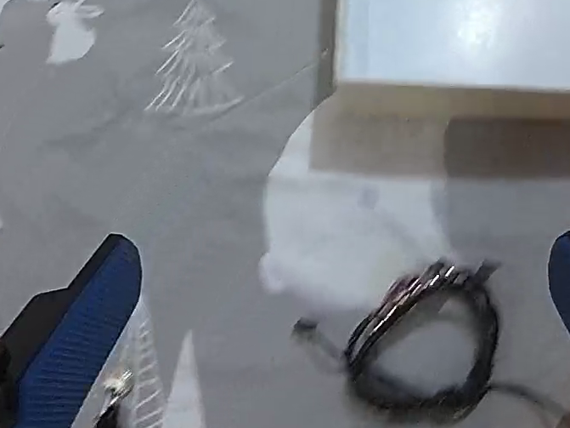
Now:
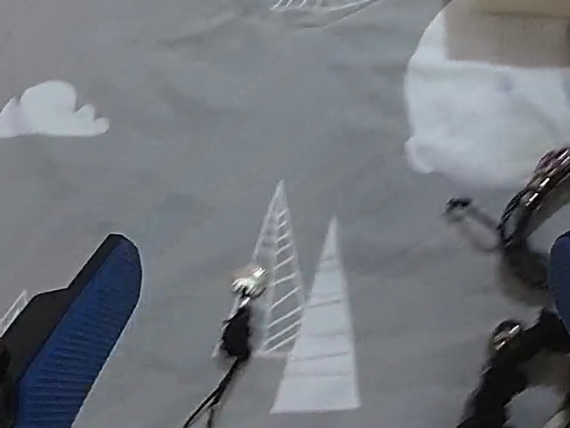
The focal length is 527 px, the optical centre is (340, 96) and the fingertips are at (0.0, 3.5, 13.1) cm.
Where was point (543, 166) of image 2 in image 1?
[393, 293]
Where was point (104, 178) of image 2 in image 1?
[0, 275]
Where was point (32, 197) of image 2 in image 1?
out of view
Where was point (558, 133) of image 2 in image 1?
[418, 252]
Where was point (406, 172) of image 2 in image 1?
[258, 290]
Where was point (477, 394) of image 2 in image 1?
out of view
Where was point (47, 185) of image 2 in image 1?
out of view
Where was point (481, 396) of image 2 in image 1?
out of view
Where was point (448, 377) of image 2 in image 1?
out of view
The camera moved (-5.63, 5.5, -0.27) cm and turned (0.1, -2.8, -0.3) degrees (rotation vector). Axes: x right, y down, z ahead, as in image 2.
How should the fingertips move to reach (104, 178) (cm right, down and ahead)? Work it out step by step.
Match in image 1: (0, 275)
Lens distortion: too large to triangulate
Depth: about 23.6 cm
Right of the camera: about -11.5 cm
Down from the camera: about 4.0 cm
Offset = (right, down, depth) - fingertips = (-11.5, 4.0, 23.6) - (0.0, 3.5, 13.1) = (-11.5, 0.5, 10.5) cm
Between the fingers? no
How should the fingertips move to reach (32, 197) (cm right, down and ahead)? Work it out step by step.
Match in image 1: out of view, so can't triangulate
Depth: about 23.1 cm
Right of the camera: about -15.7 cm
Down from the camera: about 5.2 cm
Offset = (right, down, depth) - fingertips = (-15.7, 5.2, 23.1) - (0.0, 3.5, 13.1) = (-15.7, 1.7, 10.0) cm
Between the fingers? no
